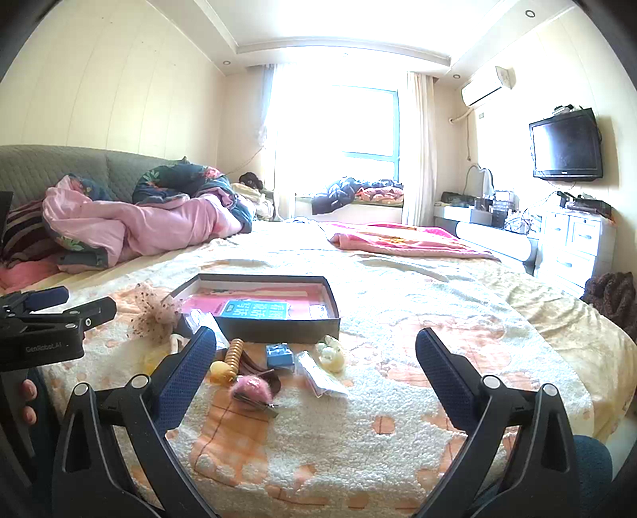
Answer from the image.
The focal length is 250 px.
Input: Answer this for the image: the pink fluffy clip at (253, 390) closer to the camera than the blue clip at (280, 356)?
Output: yes
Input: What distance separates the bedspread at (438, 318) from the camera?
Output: 41.6 centimetres
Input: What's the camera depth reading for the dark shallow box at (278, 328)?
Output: 33.5 centimetres
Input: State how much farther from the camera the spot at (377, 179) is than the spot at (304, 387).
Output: 308.8 centimetres
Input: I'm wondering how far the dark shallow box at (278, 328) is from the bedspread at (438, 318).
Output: 29.7 centimetres
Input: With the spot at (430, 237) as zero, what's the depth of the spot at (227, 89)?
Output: 131.5 centimetres
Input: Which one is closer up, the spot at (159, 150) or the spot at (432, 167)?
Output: the spot at (159, 150)
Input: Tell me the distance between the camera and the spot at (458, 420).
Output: 6.2 centimetres
